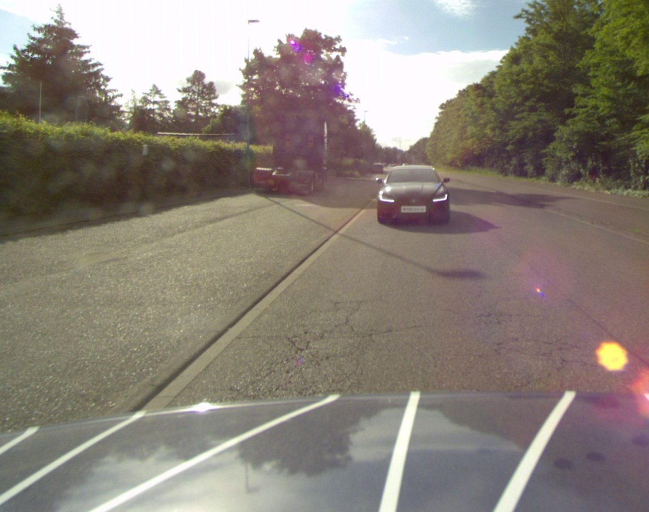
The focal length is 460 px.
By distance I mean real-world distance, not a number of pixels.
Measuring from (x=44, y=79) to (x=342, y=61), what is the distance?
84.1 feet

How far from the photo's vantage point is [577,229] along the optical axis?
1084 cm

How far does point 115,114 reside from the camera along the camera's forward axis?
3532 centimetres

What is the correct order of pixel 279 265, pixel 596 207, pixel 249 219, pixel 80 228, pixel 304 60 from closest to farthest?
pixel 279 265, pixel 80 228, pixel 249 219, pixel 596 207, pixel 304 60

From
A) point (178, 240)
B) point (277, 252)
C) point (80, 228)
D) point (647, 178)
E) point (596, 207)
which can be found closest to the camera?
point (277, 252)

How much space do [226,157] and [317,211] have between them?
355 inches

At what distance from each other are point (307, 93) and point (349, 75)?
272 inches

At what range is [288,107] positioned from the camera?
41.7 meters

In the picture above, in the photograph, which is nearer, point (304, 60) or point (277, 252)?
point (277, 252)

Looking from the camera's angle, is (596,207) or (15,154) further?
(596,207)

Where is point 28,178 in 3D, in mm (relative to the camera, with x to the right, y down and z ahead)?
(-6622, -1935, 12006)

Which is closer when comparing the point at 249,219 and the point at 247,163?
the point at 249,219

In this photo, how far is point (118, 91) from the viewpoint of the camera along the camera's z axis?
36746mm

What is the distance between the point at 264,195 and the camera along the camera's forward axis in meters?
20.7

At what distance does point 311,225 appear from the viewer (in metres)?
12.2

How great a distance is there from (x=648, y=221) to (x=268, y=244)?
383 inches

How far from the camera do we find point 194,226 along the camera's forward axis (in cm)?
1183

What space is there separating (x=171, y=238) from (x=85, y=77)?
1188 inches

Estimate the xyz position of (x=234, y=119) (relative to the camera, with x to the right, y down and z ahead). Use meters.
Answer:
(-8.70, -13.91, 47.18)

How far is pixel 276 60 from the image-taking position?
41.4 metres

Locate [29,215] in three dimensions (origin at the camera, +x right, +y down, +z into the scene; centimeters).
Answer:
(-656, -109, 1214)

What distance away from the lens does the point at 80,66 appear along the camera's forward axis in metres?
35.7

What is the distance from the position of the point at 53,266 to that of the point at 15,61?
1314 inches
